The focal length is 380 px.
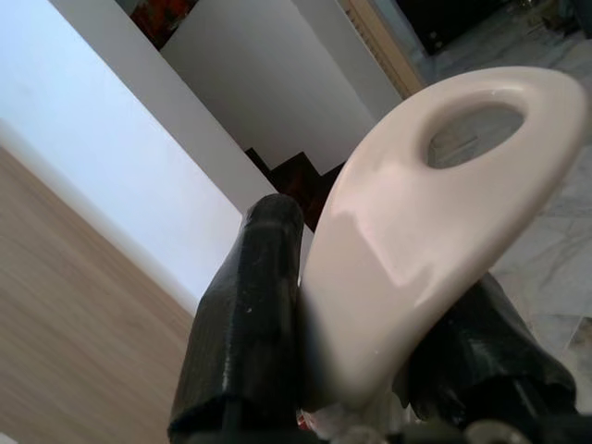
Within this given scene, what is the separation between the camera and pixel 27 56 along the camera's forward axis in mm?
780

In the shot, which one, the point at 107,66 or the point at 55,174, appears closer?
the point at 107,66

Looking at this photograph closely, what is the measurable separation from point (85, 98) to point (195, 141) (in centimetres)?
24.8

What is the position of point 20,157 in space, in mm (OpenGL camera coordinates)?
(-723, 157, -952)

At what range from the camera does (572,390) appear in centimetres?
6.7

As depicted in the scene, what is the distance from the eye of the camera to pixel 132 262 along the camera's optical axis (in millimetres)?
1075

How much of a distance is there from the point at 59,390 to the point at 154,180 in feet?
1.73

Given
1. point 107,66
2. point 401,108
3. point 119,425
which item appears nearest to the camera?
point 401,108

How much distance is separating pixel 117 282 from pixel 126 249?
0.313 feet

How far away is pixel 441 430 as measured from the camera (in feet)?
0.21

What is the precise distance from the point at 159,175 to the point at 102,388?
53.8 centimetres

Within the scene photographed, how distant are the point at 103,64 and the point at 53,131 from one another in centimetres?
24.9

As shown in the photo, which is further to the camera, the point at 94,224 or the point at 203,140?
the point at 94,224

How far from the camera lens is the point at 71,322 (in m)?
0.91

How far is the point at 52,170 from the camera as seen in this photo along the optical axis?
940 millimetres

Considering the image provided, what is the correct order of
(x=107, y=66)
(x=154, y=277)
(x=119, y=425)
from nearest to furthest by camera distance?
(x=107, y=66)
(x=119, y=425)
(x=154, y=277)

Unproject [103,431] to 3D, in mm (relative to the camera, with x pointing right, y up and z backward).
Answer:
(-462, -501, -865)

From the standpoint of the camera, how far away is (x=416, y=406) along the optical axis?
0.07 m

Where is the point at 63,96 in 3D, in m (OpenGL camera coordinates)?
(-0.518, 0.267, -0.806)

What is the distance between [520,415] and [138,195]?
3.125 feet

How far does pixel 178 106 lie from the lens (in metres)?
0.83

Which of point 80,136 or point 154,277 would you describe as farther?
point 154,277

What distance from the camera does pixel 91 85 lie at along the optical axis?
0.78 meters
